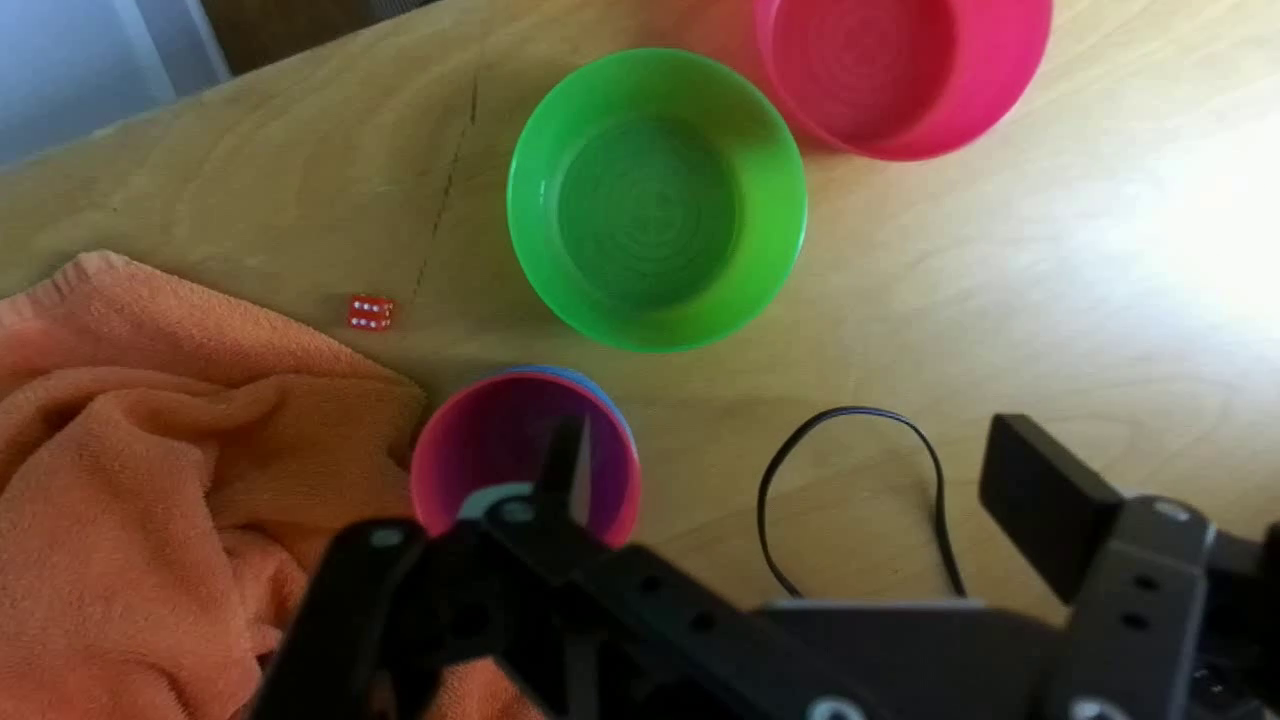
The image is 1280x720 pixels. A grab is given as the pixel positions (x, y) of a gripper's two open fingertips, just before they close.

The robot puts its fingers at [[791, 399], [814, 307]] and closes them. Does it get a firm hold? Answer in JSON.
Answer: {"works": false, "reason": "misses"}

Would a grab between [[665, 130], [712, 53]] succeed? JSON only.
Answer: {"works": true}

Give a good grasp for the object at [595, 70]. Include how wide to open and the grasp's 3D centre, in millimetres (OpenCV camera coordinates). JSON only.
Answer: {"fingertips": [[521, 104], [586, 156]], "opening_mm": 34, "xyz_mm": [-38, -98, 311]}

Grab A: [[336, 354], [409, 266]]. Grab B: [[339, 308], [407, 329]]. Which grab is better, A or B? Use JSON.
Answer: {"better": "B", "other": "blocked"}

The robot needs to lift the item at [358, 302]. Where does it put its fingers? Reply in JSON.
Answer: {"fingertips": [[334, 301], [416, 322]]}

